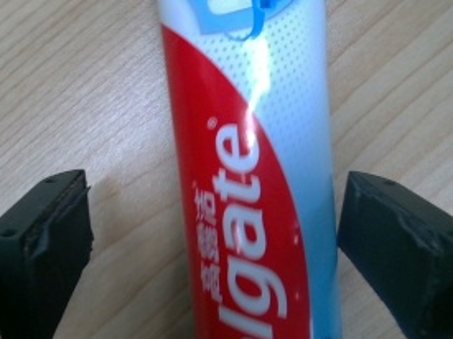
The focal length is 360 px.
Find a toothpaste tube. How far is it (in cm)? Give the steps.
Location: (244, 45)
Endpoints: (183, 200), (331, 192)
Apparent size = √((331 − 183)² + (200 − 192)²) = 148 px
Physical size ≈ 3.3 cm
Depth = focal length × physical size ÷ apparent size = 360 × 3.3 ÷ 148 = 8.0 cm
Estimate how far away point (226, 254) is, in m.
0.082
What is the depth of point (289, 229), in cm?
8.1
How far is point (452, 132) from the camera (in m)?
0.113
